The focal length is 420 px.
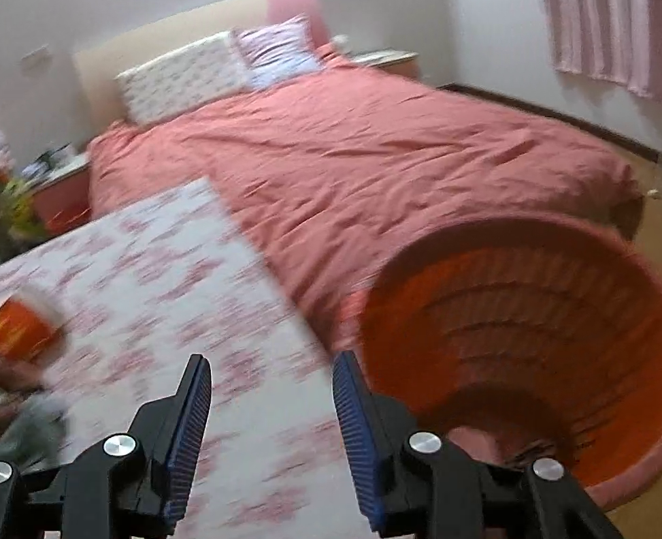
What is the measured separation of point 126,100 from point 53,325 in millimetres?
1982

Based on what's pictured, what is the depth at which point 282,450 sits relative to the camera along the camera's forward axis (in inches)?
8.26

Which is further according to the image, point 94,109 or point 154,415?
point 94,109

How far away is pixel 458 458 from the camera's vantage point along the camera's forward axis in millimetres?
76

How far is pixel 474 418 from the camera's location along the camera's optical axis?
1.470 feet

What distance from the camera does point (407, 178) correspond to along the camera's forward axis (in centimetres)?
95.1

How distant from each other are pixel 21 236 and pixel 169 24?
58.28 inches

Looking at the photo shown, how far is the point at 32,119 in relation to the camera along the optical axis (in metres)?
1.834

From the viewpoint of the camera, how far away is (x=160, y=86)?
74.64 inches

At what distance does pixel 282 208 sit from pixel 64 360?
70.9 cm

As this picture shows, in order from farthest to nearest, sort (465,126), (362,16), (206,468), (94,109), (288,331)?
(362,16), (94,109), (465,126), (288,331), (206,468)

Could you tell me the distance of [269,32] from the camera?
2103mm

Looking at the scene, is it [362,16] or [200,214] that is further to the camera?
[362,16]

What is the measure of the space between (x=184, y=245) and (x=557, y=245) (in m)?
0.357

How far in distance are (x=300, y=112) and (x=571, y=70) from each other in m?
1.684

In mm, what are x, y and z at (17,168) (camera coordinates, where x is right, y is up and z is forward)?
(-1809, 591, 1908)

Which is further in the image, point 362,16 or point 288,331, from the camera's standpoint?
point 362,16

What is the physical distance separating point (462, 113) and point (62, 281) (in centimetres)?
128.9

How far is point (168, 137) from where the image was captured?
171.7 cm

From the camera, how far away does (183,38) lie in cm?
196.1

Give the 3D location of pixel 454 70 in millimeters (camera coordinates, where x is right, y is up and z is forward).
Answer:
(1003, 1520, 2925)

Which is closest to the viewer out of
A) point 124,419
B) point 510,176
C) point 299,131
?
point 124,419

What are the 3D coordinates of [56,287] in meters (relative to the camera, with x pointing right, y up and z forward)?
(-0.292, -0.021, 0.381)
